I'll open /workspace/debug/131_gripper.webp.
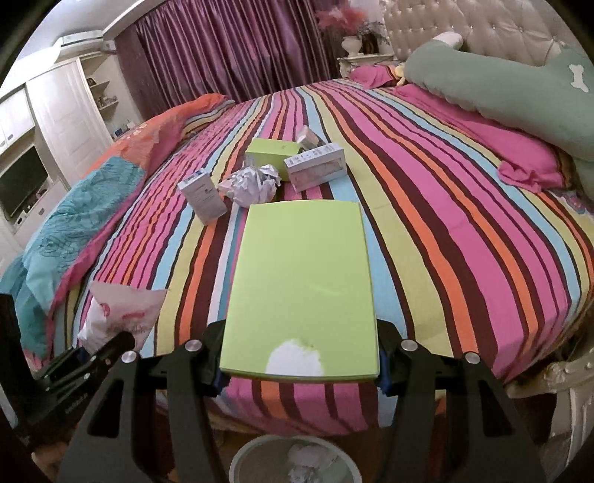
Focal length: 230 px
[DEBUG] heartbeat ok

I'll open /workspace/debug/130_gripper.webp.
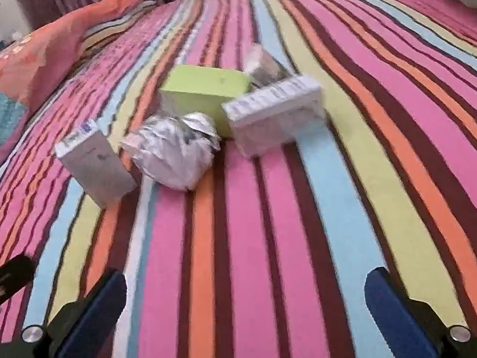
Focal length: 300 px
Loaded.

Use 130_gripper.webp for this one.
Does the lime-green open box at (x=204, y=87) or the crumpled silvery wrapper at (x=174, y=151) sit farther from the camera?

The lime-green open box

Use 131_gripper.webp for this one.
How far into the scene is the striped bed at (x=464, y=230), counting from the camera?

0.206 m

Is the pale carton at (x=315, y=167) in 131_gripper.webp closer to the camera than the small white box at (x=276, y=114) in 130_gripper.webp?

Nope

